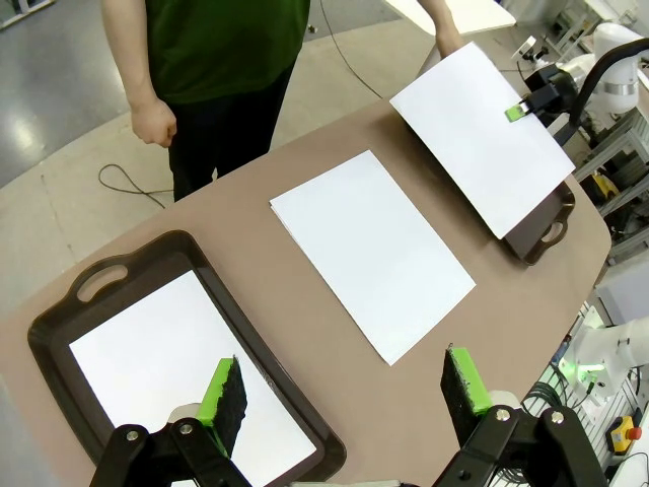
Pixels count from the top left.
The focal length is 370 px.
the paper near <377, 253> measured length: 300 mm.
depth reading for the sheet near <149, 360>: 430 mm.
